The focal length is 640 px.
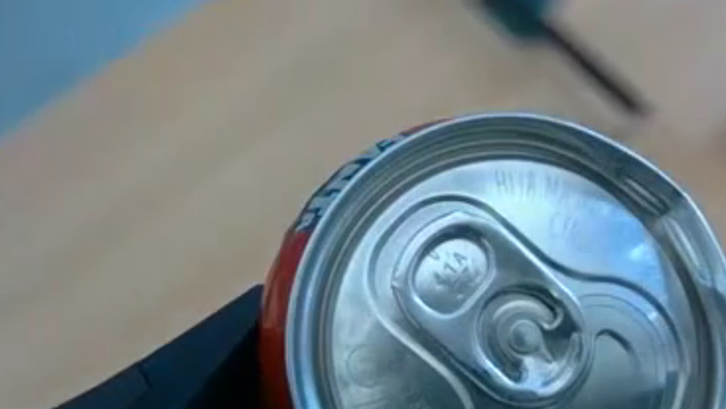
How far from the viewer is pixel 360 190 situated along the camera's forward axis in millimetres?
80

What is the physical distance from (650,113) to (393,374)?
0.45 meters

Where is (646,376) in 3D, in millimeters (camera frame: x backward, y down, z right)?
(-73, 20, 33)

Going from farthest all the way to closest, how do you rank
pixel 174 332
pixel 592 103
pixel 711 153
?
1. pixel 711 153
2. pixel 592 103
3. pixel 174 332

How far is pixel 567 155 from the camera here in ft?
0.27

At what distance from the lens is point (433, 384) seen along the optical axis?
7.4 cm

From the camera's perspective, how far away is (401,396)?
73 mm

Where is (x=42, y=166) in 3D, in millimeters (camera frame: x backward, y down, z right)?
(-308, -18, -151)

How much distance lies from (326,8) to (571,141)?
0.27 metres

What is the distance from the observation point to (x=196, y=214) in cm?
29.5

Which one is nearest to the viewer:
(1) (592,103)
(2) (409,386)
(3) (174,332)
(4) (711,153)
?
(2) (409,386)

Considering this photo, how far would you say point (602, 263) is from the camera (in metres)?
0.08

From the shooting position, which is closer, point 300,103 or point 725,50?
point 300,103

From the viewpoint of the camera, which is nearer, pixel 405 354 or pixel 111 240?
pixel 405 354

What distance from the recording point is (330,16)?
0.33 m

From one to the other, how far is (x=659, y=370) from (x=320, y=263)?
1.66 inches

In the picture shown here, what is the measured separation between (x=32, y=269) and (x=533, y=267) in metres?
0.27

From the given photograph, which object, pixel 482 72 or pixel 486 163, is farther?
pixel 482 72

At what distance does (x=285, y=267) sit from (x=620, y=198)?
0.143 ft

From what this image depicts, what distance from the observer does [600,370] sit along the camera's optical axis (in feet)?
0.24

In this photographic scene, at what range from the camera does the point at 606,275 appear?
7.6 cm

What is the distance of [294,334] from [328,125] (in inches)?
9.38

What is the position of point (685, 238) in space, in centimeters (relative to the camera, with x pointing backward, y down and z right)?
(-7.8, 0.4, 4.0)
